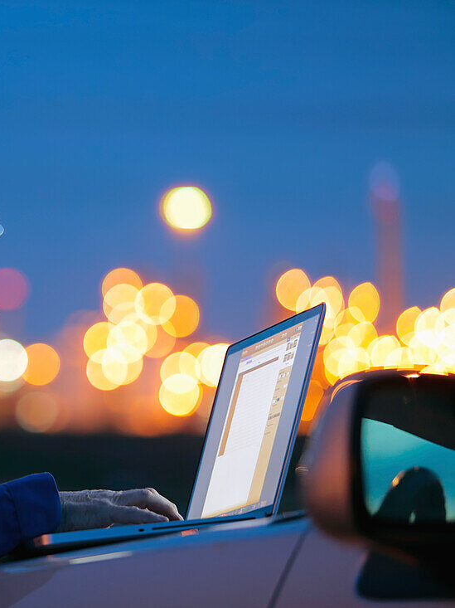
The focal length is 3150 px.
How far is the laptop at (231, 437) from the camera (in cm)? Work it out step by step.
Edges: (75, 547), (323, 304)
Real size ≈ 37.2 cm
Apparent size = sqrt((323 - 75)^2 + (547 - 304)^2) = 347 px
Distance = focal length * real size / apparent size = 3150 * 37.2 / 347 = 337.7 cm
